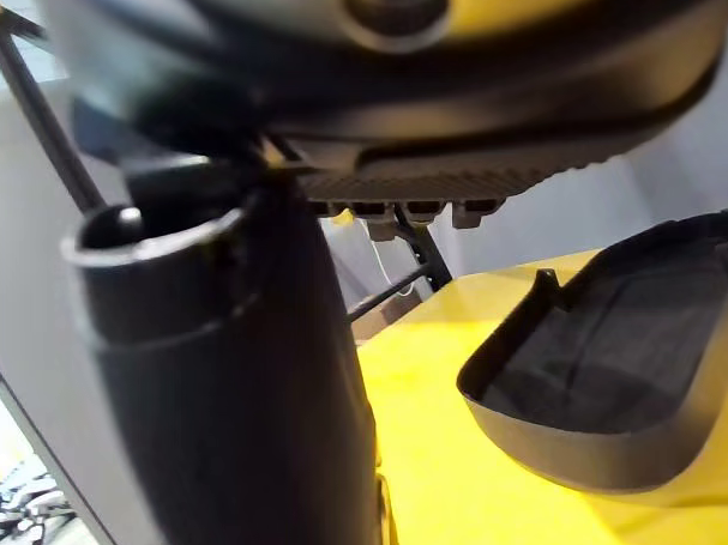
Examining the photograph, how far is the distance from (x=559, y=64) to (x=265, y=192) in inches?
1.72

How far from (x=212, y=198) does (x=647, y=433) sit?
0.183m

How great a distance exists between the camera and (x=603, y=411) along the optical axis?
202 millimetres

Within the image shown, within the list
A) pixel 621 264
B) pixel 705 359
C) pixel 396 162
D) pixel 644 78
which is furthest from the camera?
pixel 621 264

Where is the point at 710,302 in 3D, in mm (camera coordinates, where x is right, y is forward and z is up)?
(224, 229, -19)

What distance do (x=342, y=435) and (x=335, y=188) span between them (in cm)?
4.8

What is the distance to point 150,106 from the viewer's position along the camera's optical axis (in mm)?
55

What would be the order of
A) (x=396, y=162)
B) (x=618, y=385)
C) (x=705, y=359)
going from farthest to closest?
(x=618, y=385)
(x=705, y=359)
(x=396, y=162)

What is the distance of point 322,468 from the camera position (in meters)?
0.061

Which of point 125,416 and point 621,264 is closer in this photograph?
point 125,416

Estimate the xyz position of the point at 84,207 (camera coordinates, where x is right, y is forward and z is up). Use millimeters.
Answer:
(-433, 572, 100)

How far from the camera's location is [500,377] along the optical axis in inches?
11.15

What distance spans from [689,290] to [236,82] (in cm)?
32.1

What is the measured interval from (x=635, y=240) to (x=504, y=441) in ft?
0.769

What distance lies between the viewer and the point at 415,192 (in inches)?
3.27

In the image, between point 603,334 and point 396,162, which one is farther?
point 603,334

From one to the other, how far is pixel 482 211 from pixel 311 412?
8.1cm

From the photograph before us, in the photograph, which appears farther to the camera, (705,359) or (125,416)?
(705,359)

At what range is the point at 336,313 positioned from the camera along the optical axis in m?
0.069

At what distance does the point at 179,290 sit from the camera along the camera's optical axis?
5.0 cm

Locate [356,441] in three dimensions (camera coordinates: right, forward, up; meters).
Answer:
(-0.001, 0.070, -0.033)

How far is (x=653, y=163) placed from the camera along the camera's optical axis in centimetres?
64.7

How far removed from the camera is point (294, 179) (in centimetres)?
6.5
